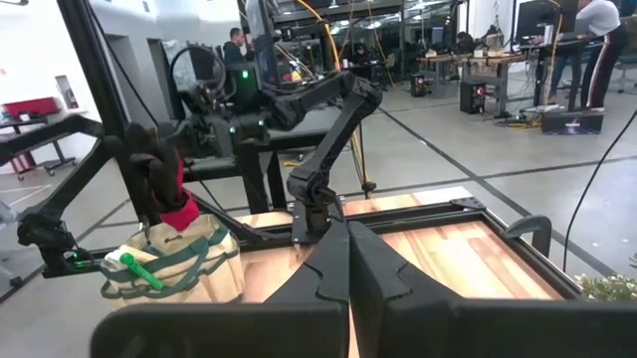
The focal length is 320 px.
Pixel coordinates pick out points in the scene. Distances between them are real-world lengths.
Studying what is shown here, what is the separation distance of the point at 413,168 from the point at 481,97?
2.422 meters

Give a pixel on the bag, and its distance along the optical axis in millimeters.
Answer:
(180, 263), 482 millimeters

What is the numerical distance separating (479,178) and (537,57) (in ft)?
7.459

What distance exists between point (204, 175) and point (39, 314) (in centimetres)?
164.0

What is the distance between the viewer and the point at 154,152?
0.468 metres

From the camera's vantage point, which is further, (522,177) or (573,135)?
(573,135)

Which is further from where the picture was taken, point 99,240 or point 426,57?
point 426,57

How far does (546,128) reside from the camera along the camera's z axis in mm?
3727

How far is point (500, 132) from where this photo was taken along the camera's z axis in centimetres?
396.7

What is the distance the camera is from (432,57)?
575.7 centimetres

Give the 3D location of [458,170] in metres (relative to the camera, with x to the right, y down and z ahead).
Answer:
(1.382, -0.105, 3.104)

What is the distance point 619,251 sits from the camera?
179.4cm

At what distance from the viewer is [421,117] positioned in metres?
5.170

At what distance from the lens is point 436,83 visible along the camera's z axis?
615.6cm

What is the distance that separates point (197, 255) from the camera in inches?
19.43

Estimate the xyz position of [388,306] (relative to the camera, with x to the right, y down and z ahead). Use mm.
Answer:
(14, 25, 63)

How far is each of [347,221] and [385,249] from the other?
0.679 metres

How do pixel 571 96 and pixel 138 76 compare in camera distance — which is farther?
pixel 138 76
